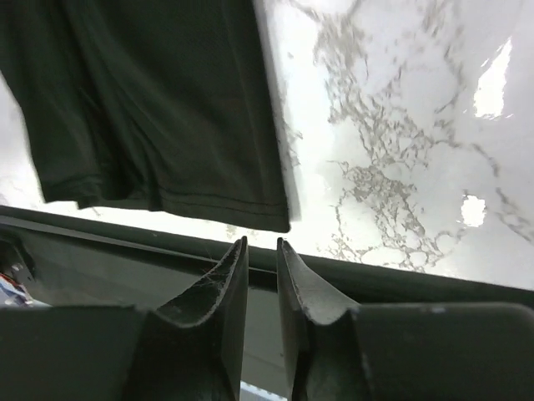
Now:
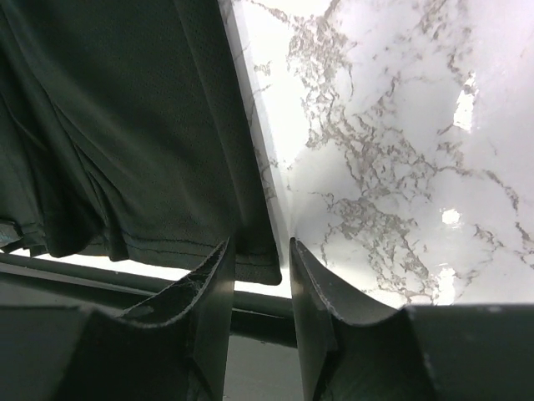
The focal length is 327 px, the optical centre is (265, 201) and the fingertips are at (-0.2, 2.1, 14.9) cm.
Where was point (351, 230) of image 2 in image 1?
[362, 193]
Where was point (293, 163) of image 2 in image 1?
[316, 135]
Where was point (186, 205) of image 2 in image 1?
[215, 165]
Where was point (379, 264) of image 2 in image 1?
[384, 224]
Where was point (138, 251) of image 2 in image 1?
[171, 204]
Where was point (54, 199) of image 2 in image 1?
[107, 152]
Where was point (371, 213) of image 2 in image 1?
[379, 179]
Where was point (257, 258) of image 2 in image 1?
[272, 208]
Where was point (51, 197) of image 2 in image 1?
[105, 151]
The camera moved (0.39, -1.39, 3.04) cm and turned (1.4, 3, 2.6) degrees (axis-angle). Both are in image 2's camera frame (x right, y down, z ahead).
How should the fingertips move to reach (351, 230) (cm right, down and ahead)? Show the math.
Same point in image 1: (362, 193)
Lens distortion: small
With the camera's turn undone = (362, 193) rotated by (-1.4, -3, -2.6) degrees = (343, 197)
Disparity in y = 197 - 230 = -33 px
Pixels from centre = 197 - 201 = -4 px
Depth = (focal length · move down - pixels from centre · move ahead) / disparity = (327 · (-1.39) - (-4) · 3.04) / (-33) = (-454.53 - (-12.16)) / (-33) = -442.37 / (-33) = 13.4 cm
Right of the camera = (x - centre x) · depth / focal length = (351 - 265) · 13.4 / 327 = 3.5 cm
Down from the camera = (y - centre y) · depth / focal length = (230 - 201) · 13.4 / 327 = 1.2 cm
Offset = (right, down, depth) - fingertips = (3.5, 1.2, 13.4) - (-0.2, 2.1, 14.9) = (3.7, -0.9, -1.5) cm
Is that point where the fingertips would close? maybe
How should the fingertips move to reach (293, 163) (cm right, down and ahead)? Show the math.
Same point in image 1: (316, 135)
Lens distortion: small
With the camera's turn undone = (316, 135) rotated by (-1.4, -3, -2.6) degrees = (296, 142)
Disparity in y = 142 - 163 = -21 px
Pixels from centre = 142 - 201 = -59 px
Depth = (focal length · move down - pixels from centre · move ahead) / disparity = (327 · (-1.39) - (-59) · 3.04) / (-21) = (-454.53 - (-179.36)) / (-21) = -275.17 / (-21) = 13.1 cm
Right of the camera = (x - centre x) · depth / focal length = (293 - 265) · 13.1 / 327 = 1.1 cm
Down from the camera = (y - centre y) · depth / focal length = (163 - 201) · 13.1 / 327 = -1.5 cm
Offset = (right, down, depth) - fingertips = (1.1, -1.5, 13.1) - (-0.2, 2.1, 14.9) = (1.3, -3.6, -1.8) cm
Is that point where the fingertips would close? no
